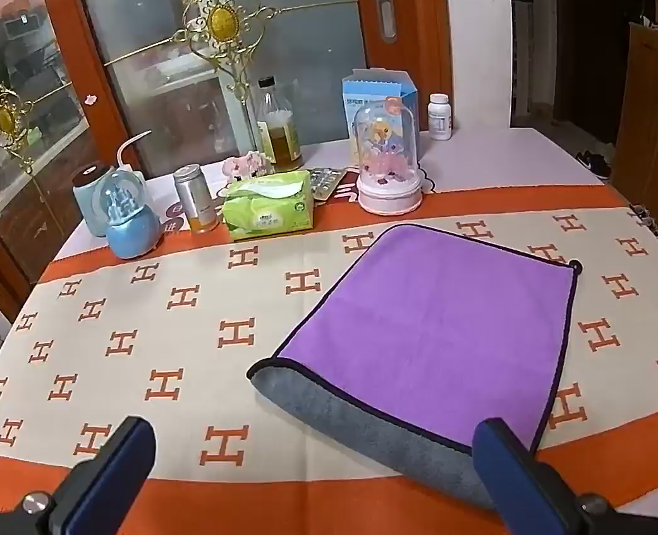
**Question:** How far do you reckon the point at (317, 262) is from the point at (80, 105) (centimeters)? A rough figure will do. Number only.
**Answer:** 82

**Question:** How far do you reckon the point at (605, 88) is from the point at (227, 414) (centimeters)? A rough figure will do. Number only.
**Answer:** 318

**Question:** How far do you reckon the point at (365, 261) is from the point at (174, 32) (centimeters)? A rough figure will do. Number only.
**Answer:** 69

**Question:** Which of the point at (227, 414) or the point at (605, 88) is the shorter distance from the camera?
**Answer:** point at (227, 414)

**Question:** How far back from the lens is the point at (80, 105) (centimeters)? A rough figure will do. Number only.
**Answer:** 81

